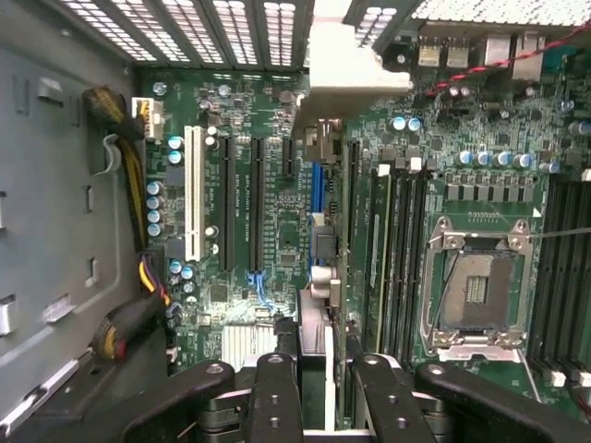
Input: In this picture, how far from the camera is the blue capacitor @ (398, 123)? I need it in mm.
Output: Depth: 234 mm.
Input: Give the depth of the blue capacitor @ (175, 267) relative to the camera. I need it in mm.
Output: The camera is 242 mm from the blue capacitor @ (175, 267).
